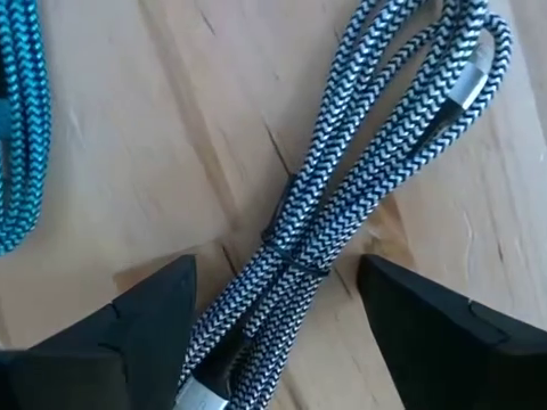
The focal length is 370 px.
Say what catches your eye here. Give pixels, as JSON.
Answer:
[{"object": "black-and-white braided USB cable", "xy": [334, 205]}]

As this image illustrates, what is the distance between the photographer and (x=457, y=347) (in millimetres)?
67

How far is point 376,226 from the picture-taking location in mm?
103

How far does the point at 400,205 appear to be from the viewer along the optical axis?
0.102 m

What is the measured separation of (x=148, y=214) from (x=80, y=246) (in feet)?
0.075

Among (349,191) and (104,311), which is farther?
(349,191)

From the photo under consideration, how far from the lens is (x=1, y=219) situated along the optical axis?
0.318 ft

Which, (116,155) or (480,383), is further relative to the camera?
(116,155)

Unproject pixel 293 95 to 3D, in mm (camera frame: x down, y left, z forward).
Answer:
(-29, -5, 97)

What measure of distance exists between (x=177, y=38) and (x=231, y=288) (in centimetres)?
6.8

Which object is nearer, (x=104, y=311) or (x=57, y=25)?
(x=104, y=311)

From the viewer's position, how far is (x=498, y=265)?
0.105m

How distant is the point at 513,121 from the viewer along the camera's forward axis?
99 mm

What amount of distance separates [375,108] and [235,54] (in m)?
0.039

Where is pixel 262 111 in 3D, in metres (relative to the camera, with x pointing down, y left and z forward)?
(-0.025, 0.003, 0.098)

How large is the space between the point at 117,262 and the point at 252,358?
4.7 cm

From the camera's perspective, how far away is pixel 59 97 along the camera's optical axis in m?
0.096

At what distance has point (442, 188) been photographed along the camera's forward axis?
0.102 m
